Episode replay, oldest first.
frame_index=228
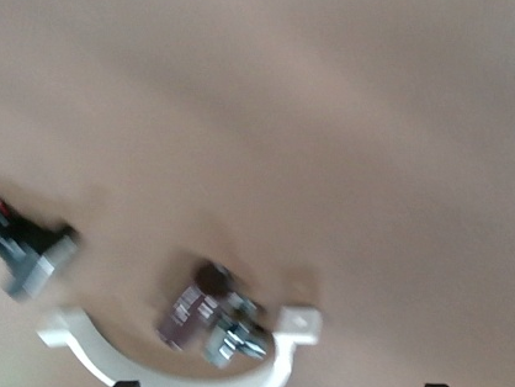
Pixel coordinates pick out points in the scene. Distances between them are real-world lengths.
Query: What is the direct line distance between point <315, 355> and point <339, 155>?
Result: approx. 163mm
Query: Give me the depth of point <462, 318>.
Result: approx. 298mm
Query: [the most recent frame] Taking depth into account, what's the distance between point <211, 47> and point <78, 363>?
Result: approx. 286mm
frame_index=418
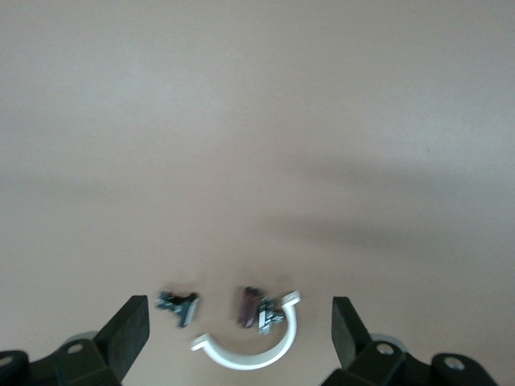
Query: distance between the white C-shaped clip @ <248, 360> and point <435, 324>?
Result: approx. 330mm
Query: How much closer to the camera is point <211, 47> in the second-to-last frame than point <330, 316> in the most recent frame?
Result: 292mm
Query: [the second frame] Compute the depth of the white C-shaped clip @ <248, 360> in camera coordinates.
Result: approx. 538mm
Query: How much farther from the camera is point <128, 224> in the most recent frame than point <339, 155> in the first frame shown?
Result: 244mm
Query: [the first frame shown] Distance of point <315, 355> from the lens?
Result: approx. 341mm
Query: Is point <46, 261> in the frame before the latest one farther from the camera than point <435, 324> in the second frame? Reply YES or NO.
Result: NO
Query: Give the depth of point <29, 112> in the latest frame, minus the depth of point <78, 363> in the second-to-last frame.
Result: 69mm
